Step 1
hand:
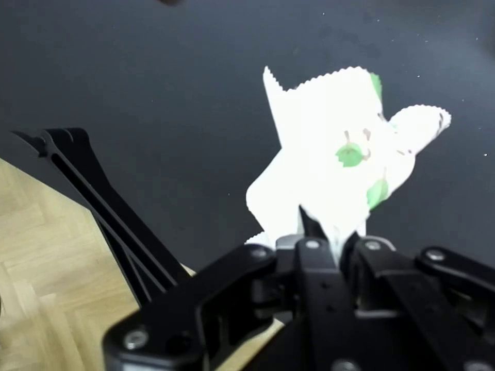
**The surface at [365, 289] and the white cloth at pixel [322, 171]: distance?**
2.5 inches

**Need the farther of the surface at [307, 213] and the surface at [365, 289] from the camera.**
the surface at [307, 213]

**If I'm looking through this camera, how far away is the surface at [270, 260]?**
4.6 inches

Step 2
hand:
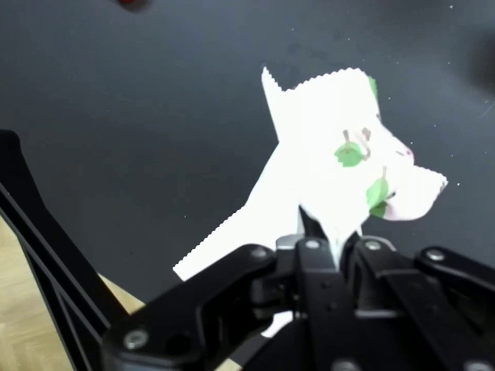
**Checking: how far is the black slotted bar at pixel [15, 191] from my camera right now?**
12.3 inches

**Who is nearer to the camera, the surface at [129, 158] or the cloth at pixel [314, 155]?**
the cloth at pixel [314, 155]

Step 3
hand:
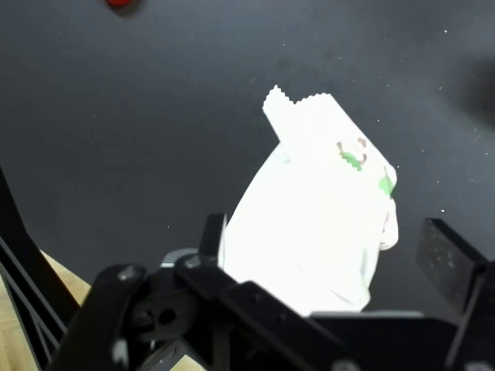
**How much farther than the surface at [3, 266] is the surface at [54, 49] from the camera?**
7.3 inches

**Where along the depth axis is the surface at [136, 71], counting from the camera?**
18.4 inches

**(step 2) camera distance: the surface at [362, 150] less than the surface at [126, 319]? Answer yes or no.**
no

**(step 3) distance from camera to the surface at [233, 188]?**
18.0 inches

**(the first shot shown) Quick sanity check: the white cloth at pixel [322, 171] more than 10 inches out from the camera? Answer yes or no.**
no

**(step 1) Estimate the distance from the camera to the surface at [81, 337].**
62.5 inches

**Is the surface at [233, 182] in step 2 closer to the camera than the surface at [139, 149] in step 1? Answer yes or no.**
yes

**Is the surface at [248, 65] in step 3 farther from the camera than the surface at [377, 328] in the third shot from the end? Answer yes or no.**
yes

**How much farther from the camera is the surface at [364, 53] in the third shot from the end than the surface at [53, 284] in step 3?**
6.0 inches

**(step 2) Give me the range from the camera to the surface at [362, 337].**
3.0 inches

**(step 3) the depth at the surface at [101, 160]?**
19.2 inches

